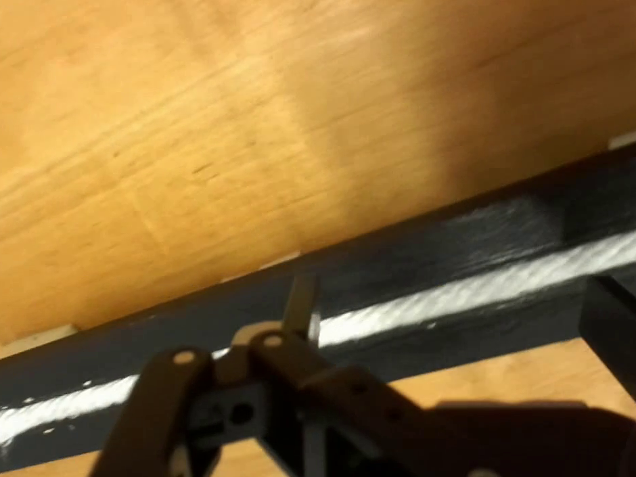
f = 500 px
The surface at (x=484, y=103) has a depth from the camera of 21.6 cm.
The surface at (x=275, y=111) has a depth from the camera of 24.2 cm.
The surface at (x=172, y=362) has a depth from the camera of 10.7 cm.
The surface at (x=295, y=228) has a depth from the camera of 26.7 cm.
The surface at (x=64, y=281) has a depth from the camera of 32.2 cm.
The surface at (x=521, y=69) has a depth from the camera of 20.6 cm.
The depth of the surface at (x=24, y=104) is 27.4 cm.
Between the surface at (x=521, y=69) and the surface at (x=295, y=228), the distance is 13.4 cm.
